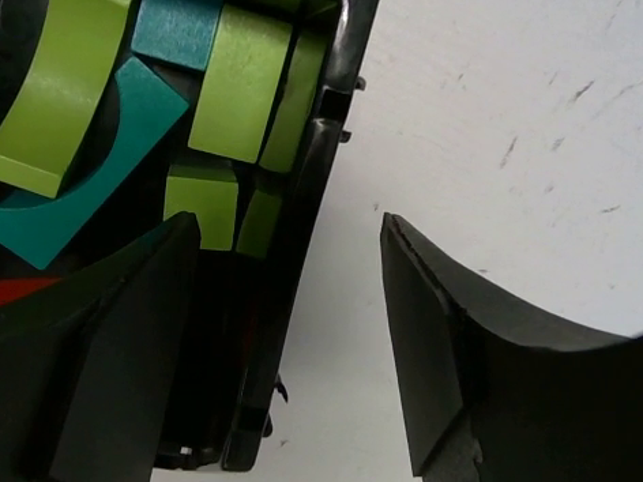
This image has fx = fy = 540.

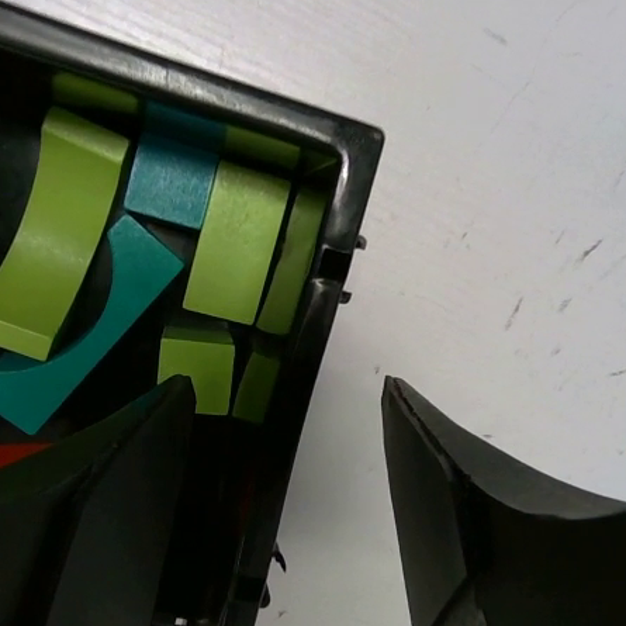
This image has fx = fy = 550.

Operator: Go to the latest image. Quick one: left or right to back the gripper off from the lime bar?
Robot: Right
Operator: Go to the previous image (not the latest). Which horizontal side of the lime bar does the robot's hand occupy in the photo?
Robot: Right
